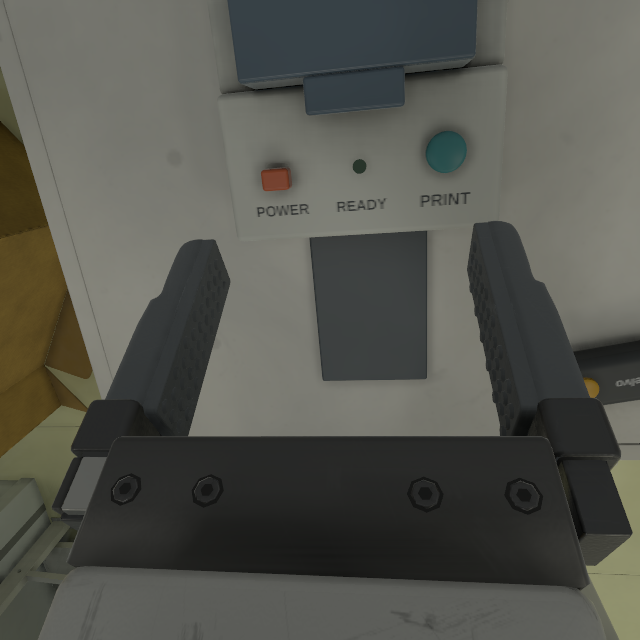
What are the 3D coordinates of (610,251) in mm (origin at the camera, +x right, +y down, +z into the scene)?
(219, -52, 346)

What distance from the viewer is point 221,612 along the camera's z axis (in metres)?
0.06

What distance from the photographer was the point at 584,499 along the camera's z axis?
0.07 m

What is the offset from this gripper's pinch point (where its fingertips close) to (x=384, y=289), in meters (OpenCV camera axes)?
(0.046, -0.006, 0.243)

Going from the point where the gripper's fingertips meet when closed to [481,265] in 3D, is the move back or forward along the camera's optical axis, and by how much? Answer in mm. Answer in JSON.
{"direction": "back", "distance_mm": 19}

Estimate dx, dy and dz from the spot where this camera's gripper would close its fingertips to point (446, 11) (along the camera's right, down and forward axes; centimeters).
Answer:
(5.2, -12.2, 8.1)

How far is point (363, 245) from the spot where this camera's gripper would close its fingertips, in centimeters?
23.7

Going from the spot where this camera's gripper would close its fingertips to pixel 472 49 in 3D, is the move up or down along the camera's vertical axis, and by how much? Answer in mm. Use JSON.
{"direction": "up", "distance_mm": 107}

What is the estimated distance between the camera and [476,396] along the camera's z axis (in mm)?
405

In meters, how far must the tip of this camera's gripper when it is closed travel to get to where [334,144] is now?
0.16

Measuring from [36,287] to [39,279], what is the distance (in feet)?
0.08

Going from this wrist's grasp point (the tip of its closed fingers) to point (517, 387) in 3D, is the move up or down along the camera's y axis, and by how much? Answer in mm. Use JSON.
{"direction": "down", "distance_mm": 31}

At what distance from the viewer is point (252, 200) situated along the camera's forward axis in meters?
0.28

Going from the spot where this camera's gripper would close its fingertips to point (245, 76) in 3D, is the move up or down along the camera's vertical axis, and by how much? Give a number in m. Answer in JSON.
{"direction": "up", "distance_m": 0.103}

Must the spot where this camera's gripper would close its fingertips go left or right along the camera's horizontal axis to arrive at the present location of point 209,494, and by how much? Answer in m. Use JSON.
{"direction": "left", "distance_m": 0.022}

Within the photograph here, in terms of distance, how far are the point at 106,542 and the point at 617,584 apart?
2.01 m

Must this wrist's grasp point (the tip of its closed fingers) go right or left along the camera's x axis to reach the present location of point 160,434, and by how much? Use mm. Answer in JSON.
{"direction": "left", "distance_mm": 40}

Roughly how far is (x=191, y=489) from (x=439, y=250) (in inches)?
12.76

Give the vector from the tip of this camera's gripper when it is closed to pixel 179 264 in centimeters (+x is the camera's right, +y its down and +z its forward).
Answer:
(-4.3, 0.4, -0.8)

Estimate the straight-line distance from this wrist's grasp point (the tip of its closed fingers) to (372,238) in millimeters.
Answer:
236
